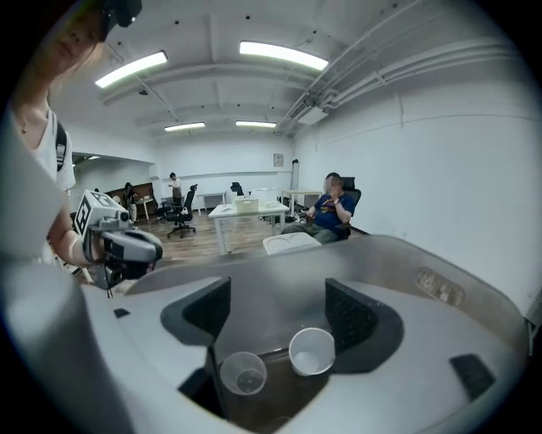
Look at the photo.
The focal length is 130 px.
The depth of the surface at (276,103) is 2.95 meters.
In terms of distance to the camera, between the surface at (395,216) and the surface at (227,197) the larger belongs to the surface at (227,197).
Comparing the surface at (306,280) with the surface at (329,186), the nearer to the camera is the surface at (306,280).
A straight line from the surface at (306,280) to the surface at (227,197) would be 5.10 meters long.
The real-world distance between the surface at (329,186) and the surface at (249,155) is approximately 4.13 meters.
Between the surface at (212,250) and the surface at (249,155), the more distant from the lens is the surface at (249,155).
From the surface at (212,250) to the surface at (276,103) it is 4.08 meters.
